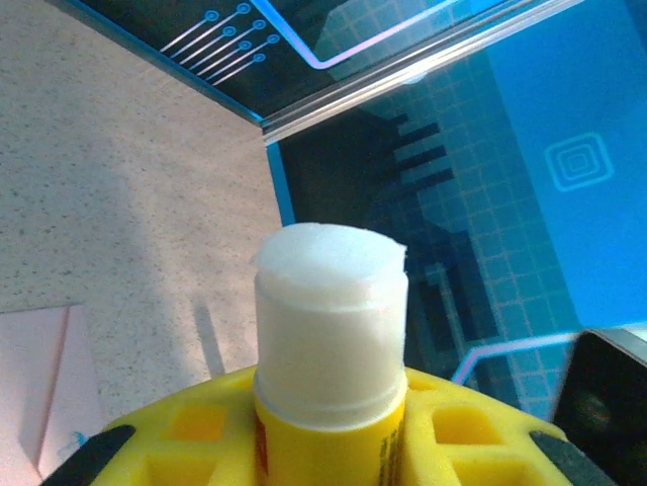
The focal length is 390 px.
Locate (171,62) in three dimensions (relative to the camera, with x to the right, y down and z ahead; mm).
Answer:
(-222, -262, 569)

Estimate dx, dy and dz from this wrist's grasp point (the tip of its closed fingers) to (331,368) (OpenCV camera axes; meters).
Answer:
(0.000, -0.018, -0.042)

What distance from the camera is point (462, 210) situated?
2.138 feet

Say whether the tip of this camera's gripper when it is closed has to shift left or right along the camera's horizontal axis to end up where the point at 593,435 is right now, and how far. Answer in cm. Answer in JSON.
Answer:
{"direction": "right", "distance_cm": 6.9}

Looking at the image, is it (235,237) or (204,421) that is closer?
(204,421)

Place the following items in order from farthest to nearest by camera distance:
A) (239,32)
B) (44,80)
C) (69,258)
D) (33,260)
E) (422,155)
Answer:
(422,155) > (239,32) > (44,80) > (69,258) > (33,260)

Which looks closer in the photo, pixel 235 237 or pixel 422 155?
pixel 235 237

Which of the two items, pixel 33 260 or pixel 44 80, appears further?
pixel 44 80

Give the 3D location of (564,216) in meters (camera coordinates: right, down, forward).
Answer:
(0.362, -0.039, 0.586)

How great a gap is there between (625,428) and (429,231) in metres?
0.59

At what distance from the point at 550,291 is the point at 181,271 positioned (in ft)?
1.72

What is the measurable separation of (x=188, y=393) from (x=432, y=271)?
2.052 ft

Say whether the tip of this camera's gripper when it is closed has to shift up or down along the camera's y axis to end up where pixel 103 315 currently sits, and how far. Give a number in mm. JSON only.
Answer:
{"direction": "down", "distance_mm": 32}

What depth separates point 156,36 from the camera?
1.735 feet

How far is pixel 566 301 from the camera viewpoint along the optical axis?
57.7cm

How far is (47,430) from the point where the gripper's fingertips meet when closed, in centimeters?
30.0

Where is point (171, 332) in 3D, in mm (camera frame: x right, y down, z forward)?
(-162, 96, 417)

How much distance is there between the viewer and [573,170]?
585 mm

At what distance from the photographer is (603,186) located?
0.57 metres

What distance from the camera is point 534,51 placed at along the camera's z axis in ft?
2.03

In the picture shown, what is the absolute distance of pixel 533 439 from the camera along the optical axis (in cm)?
6.1

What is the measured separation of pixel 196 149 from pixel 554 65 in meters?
0.56

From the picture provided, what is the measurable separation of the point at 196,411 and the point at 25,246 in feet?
1.06

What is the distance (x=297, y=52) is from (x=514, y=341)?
0.57m

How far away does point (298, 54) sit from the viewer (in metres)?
0.63

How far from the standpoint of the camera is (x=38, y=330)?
0.30 m

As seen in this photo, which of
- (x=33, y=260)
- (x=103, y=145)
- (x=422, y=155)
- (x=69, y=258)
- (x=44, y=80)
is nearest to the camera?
(x=33, y=260)
